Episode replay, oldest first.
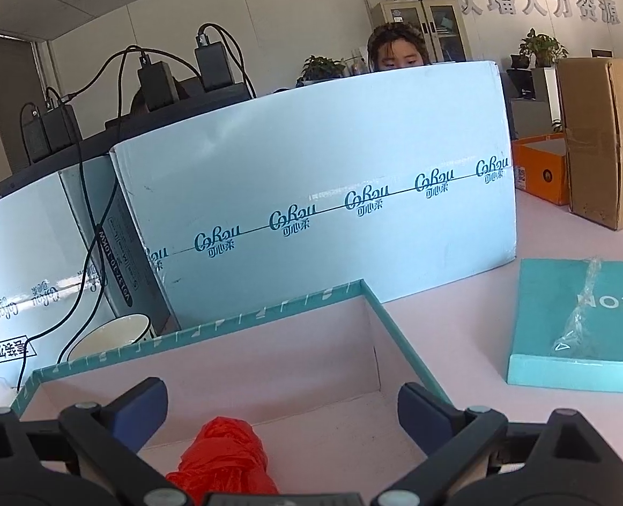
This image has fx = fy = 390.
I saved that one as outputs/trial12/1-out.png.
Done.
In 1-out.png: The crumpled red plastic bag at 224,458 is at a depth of 23.9 centimeters.
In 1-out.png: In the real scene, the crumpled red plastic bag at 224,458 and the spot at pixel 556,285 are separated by 37.2 centimeters, point to point.
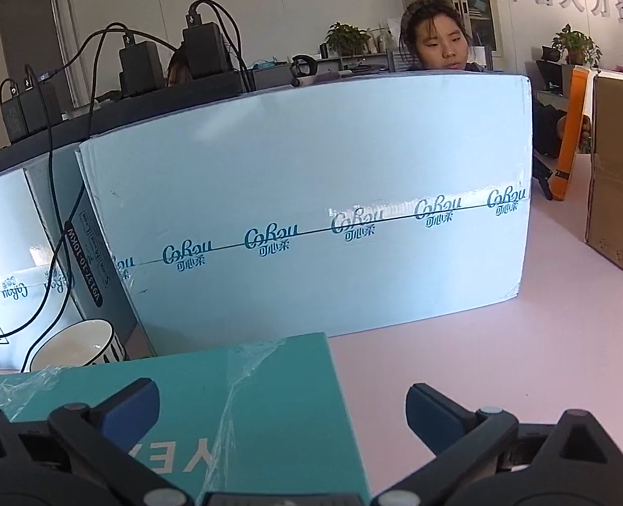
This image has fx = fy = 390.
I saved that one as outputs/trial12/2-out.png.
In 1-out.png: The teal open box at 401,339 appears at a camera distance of 23.2 centimeters.
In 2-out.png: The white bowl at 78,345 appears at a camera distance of 39.8 centimeters.
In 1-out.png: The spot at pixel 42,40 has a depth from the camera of 305.7 centimeters.
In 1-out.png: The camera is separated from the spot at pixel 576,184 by 58.7 centimeters.
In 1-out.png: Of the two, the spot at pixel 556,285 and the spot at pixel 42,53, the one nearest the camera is the spot at pixel 556,285.
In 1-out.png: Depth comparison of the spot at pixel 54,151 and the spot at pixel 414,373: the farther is the spot at pixel 54,151.
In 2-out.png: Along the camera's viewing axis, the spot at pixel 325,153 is 35.8 centimeters out.
